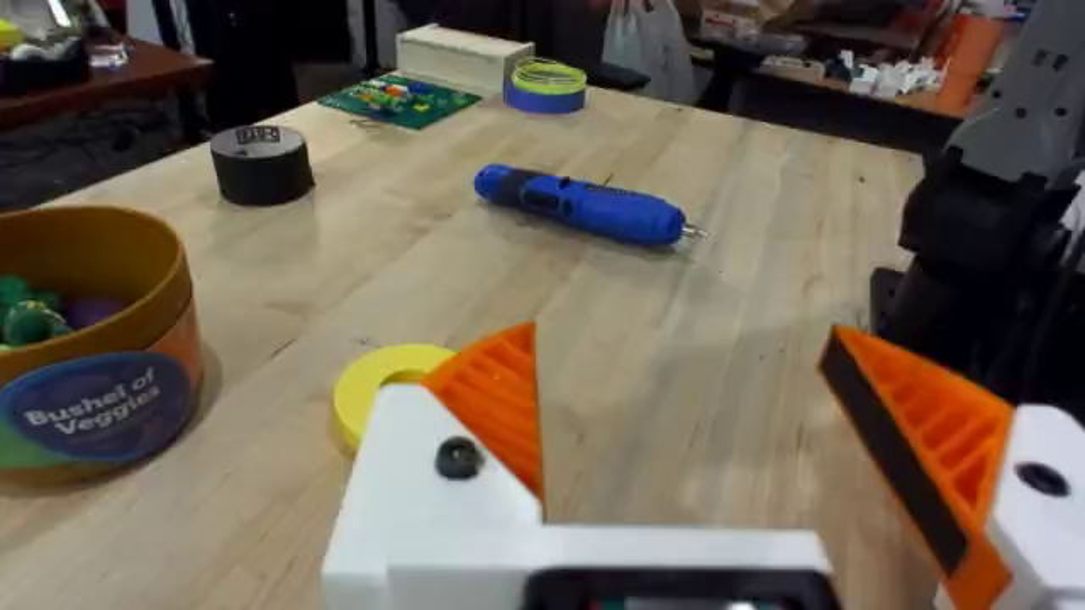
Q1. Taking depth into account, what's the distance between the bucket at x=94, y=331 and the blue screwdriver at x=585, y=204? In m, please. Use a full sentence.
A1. The direct distance between the bucket at x=94, y=331 and the blue screwdriver at x=585, y=204 works out to 0.392 m.

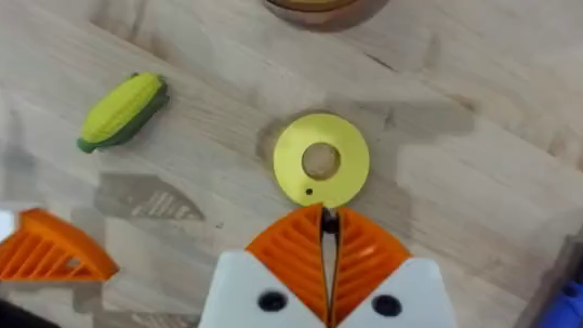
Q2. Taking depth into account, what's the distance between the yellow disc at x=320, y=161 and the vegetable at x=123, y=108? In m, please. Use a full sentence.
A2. The direct distance between the yellow disc at x=320, y=161 and the vegetable at x=123, y=108 works out to 0.177 m.

